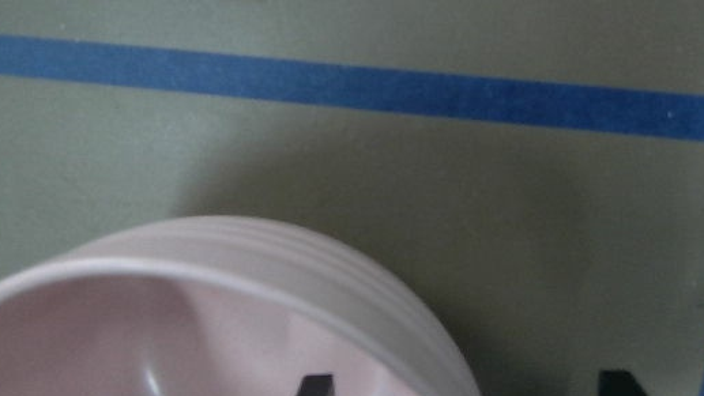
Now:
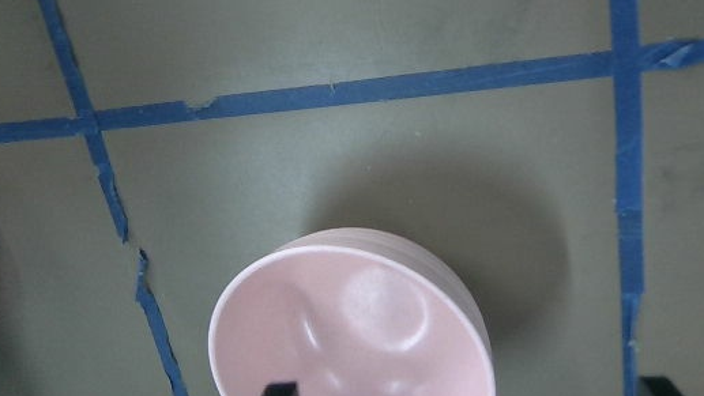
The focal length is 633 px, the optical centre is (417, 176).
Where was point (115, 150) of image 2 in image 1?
out of view
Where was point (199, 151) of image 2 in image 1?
out of view
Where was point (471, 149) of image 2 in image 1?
out of view
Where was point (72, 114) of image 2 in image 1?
out of view
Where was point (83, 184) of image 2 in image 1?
out of view
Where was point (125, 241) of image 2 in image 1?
out of view
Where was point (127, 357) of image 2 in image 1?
out of view
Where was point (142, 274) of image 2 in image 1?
out of view
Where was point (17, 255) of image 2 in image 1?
out of view
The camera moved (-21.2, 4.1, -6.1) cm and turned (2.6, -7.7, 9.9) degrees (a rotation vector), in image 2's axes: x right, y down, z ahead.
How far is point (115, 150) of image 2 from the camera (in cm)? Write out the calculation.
Same point in image 1: out of view, so can't triangulate
Estimated depth ~ 30.3 cm
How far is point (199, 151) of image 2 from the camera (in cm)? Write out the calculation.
Same point in image 1: out of view, so can't triangulate
Estimated depth ~ 29.3 cm
